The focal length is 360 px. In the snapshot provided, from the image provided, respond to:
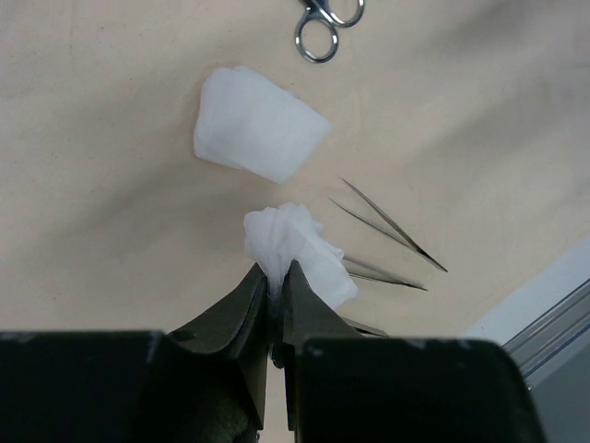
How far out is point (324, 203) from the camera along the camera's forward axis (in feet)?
0.81

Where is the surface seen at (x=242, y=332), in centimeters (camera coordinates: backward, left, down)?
(-7.7, 1.1, 2.3)

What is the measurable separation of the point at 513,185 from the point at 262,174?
226 millimetres

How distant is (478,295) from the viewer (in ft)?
1.09

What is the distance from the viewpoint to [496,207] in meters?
0.31

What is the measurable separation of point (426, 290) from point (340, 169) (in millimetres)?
136

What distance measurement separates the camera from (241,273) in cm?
23.9

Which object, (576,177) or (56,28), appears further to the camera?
(576,177)

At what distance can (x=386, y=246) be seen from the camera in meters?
0.28

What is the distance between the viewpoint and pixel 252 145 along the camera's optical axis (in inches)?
8.10

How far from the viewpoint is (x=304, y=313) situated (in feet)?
0.29

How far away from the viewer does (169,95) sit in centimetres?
19.4

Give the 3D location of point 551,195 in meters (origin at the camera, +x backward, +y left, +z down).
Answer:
(-0.329, -0.238, -0.028)

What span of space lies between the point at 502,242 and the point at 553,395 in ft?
0.84

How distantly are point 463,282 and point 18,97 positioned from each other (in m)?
0.34

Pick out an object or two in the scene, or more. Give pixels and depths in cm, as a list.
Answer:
- white gauze wad (295, 242): 13.3 cm

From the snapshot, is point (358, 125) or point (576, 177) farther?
point (576, 177)

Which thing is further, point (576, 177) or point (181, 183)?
point (576, 177)
